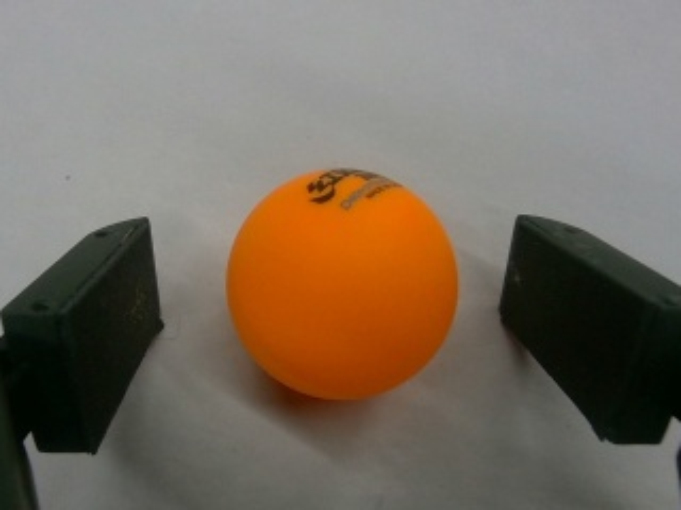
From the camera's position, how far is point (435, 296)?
7.8 centimetres

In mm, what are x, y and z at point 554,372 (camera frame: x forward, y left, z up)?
(82, -36, -20)

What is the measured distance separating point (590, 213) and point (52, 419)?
0.396 feet

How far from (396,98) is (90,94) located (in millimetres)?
85

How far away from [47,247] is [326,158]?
71mm

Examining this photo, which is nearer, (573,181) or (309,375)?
(309,375)

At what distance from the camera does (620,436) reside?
0.072 metres

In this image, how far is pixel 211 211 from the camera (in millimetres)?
110

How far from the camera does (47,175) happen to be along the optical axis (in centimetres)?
11.0

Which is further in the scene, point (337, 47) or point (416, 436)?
point (337, 47)

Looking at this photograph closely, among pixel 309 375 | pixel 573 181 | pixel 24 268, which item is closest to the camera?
pixel 309 375

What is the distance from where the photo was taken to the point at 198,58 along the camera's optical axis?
0.130 metres

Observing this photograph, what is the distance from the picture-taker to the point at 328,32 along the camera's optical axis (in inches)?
5.43

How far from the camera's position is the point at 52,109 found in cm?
11.8

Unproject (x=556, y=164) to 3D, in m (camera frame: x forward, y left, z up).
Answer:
(0.124, -0.055, 0.023)

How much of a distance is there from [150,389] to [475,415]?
0.067 metres

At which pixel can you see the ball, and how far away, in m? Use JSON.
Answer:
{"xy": [341, 285], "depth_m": 0.074}

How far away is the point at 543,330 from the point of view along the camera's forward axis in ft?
0.274
